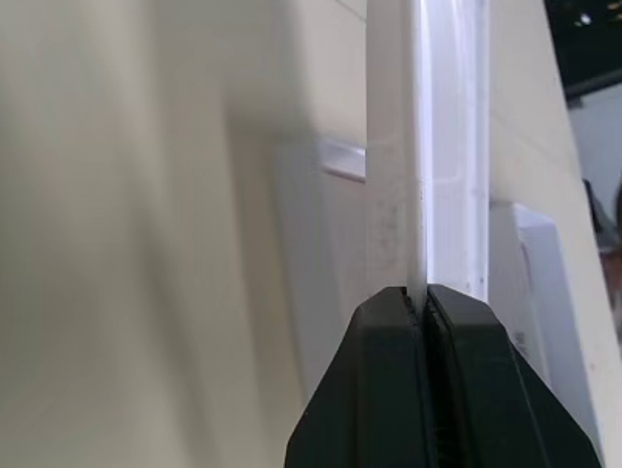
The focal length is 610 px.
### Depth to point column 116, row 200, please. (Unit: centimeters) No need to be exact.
~17 cm

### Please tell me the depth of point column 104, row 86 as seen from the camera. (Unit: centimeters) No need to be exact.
~18 cm

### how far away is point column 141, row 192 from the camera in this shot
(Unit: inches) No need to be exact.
~7 in

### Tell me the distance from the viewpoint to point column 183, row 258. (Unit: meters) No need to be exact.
~0.18 m

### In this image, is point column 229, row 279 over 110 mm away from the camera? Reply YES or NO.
YES

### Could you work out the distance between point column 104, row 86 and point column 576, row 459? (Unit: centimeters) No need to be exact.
~16 cm

